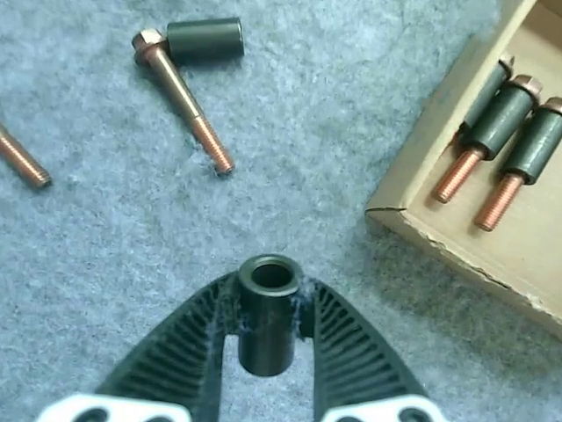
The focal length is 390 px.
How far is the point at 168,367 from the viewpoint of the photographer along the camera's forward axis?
0.09 metres

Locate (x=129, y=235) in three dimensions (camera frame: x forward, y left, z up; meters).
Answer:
(0.194, 0.079, -0.011)

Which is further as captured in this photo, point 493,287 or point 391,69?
point 391,69

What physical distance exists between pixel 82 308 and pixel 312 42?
0.17 m

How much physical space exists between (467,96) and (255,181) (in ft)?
0.34

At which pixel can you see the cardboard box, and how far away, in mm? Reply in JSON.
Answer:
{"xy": [438, 238], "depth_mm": 160}

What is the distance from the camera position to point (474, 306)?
8.20 inches

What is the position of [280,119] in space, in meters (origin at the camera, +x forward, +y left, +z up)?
(0.202, 0.005, 0.047)

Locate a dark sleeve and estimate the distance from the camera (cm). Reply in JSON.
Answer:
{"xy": [266, 325], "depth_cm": 11.6}

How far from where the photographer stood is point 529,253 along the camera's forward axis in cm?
21.1

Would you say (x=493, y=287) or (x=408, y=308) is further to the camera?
(x=408, y=308)

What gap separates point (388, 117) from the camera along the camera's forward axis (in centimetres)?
20.7

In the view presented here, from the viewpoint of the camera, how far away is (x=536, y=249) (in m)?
0.21

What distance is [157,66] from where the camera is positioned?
187 millimetres

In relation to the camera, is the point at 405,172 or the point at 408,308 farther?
the point at 408,308

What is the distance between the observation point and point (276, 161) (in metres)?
0.20

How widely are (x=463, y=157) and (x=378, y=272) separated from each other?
0.236 feet

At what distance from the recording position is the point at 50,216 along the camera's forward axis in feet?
0.62

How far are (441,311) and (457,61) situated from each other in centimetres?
12.9
